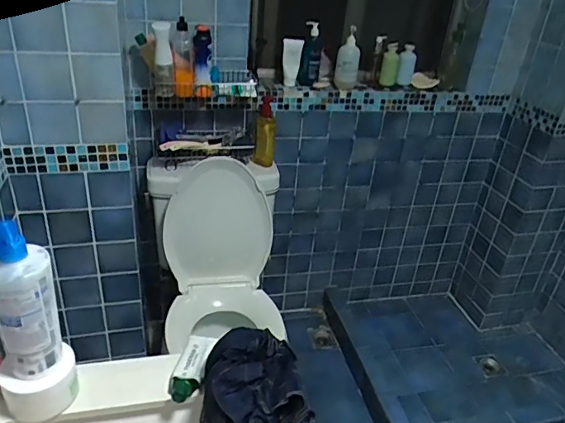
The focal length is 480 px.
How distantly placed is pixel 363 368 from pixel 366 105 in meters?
0.935

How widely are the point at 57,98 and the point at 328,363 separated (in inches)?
53.62

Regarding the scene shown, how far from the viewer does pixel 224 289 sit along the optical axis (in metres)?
1.558

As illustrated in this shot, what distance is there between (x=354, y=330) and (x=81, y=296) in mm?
1016

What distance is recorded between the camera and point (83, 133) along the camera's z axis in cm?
107.0

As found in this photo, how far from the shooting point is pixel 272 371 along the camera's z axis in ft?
2.075

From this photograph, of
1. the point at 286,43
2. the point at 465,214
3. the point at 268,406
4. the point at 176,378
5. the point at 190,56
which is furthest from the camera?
the point at 465,214

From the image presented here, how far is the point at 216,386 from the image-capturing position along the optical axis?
1.955ft

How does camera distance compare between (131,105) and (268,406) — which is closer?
(268,406)

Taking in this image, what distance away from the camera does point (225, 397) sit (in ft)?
1.926

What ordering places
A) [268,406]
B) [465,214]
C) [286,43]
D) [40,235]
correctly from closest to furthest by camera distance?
[268,406]
[40,235]
[286,43]
[465,214]

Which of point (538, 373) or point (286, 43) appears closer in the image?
point (286, 43)

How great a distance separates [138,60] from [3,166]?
0.558 metres

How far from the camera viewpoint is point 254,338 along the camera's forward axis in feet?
2.170

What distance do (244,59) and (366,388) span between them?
3.916ft

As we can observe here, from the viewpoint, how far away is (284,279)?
6.451ft

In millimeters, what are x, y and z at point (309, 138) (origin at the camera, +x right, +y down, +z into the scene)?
(95, -257, 1684)

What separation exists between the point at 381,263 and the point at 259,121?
0.891 meters

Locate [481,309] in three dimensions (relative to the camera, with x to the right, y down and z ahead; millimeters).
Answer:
(855, 422, 2059)

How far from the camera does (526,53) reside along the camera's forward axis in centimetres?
161.9

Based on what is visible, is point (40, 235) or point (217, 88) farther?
point (217, 88)

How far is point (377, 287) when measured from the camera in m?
2.104

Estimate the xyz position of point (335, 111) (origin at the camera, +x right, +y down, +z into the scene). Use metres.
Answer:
(0.183, -0.344, 1.638)
